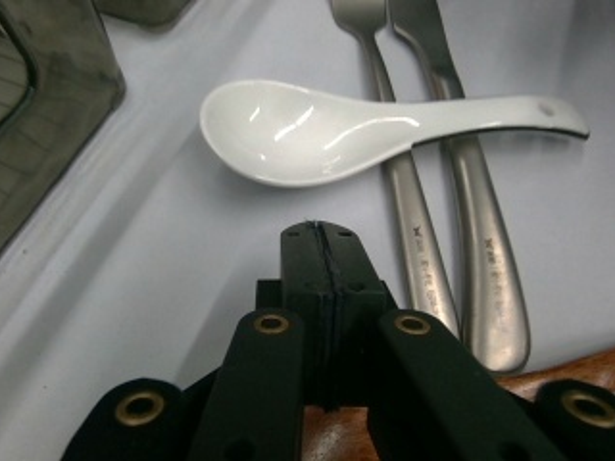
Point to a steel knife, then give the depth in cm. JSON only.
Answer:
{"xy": [489, 260], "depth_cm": 13.0}

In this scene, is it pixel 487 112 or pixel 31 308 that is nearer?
pixel 31 308

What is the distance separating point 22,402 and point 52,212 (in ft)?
0.19

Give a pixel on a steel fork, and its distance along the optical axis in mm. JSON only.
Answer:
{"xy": [410, 219], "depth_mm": 134}

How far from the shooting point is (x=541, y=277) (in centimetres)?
13.3

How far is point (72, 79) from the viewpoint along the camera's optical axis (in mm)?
122

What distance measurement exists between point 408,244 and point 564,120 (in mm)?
71

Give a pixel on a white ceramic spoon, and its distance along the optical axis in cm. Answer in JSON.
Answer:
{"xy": [304, 135], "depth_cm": 13.4}

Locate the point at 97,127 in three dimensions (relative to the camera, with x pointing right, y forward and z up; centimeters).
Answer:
(-7.4, 14.1, 3.6)

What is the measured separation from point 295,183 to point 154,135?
0.191 feet

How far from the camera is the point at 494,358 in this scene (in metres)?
0.12

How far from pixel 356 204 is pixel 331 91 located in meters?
0.05

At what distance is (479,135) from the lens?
0.16 m

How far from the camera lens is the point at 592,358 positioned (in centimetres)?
12.0

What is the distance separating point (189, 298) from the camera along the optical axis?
0.12 metres

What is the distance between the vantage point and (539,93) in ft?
0.55

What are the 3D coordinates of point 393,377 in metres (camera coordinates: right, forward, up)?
(0.013, 0.064, -0.022)

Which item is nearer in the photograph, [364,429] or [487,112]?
[364,429]

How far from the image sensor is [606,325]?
5.04 inches

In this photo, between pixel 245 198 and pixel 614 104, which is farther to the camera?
pixel 614 104
